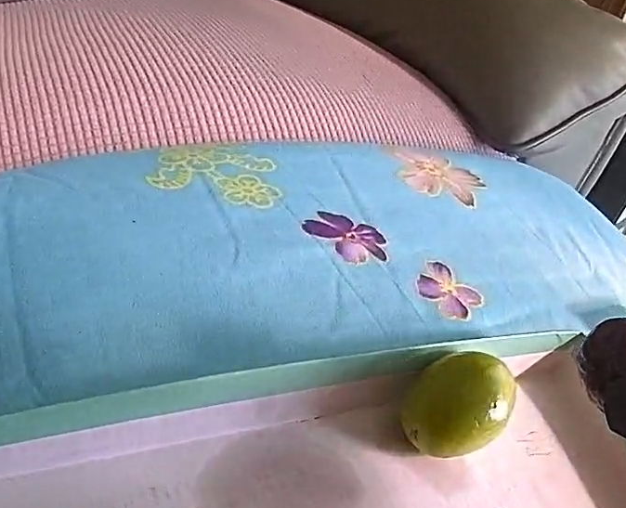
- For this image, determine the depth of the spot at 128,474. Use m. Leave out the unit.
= 0.175
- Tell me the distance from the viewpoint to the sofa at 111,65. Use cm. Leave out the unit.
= 44.1
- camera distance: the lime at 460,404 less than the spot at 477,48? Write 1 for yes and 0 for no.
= 1
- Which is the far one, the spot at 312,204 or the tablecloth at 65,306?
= spot at 312,204
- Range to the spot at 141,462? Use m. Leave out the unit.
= 0.179
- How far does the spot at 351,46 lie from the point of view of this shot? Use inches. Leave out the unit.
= 24.1
